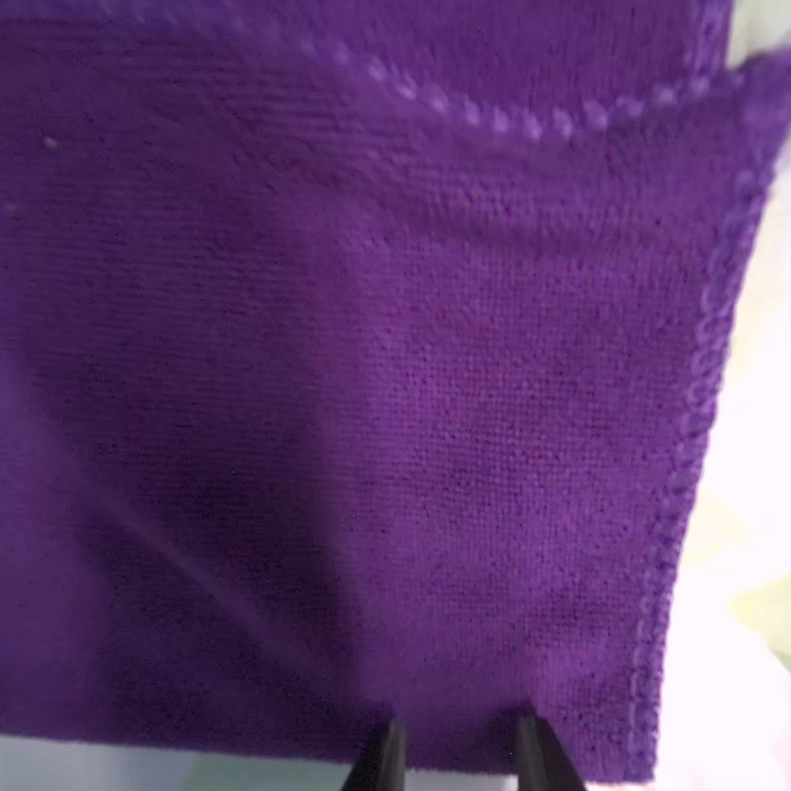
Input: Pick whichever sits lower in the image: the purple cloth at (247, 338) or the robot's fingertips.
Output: The robot's fingertips.
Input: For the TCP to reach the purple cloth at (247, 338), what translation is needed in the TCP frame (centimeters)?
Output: Left: 3.5 centimetres; up: 6.5 centimetres; forward: 1.4 centimetres.
